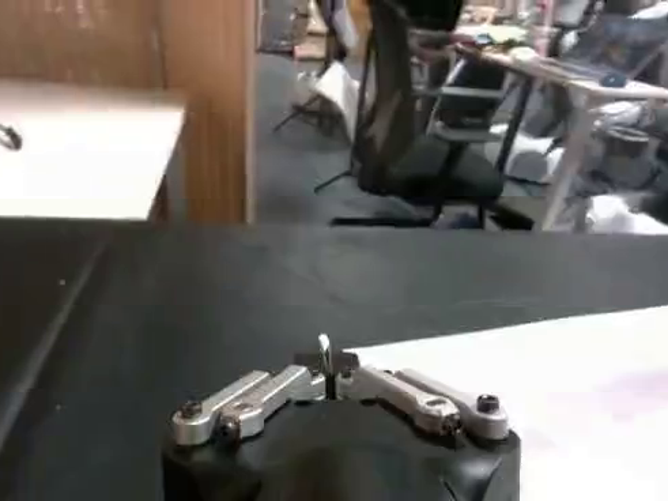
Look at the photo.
Input: In this picture, how far from the camera is pixel x=234, y=354? Round it. Say it as you would aloud.
Output: thirty-five centimetres
Input: Is pixel x=425, y=68 further away from the camera than pixel x=615, y=237? (yes/no)
Output: yes
Input: Depth reading at pixel x=425, y=53? Round it. Say it as you would aloud.
Output: two hundred fourteen centimetres
Input: For pixel x=381, y=116 and pixel x=17, y=67, whose distance to the camera is larger?
Output: pixel x=381, y=116
Input: What's the z-distance of pixel x=124, y=449 from the camera? Round it. Say it as you would aloud.
Output: twenty-seven centimetres
Input: how far is it pixel x=381, y=116 to pixel x=615, y=237
Round it. Say it as you would aloud.
Output: one hundred twenty-one centimetres
